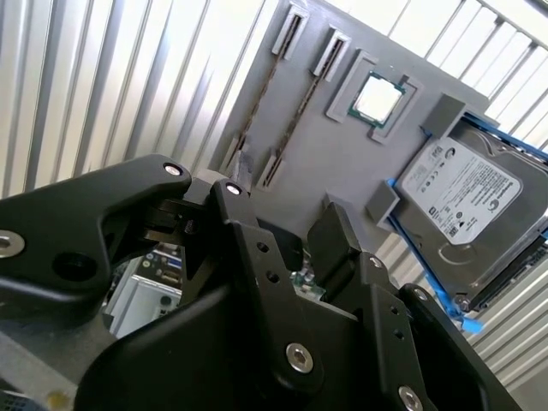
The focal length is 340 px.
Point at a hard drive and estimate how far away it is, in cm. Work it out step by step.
Pixel: (467, 201)
Endpoints: (422, 256), (528, 155)
Size in the image = √((528 - 422)² + (256 - 155)²) = 146 px
Physical size ≈ 9.8 cm
Depth = focal length · physical size / size in the image = 340 · 9.8 / 146 = 22.8 cm
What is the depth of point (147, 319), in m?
0.291
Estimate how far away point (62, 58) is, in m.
0.276
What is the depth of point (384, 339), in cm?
7.8
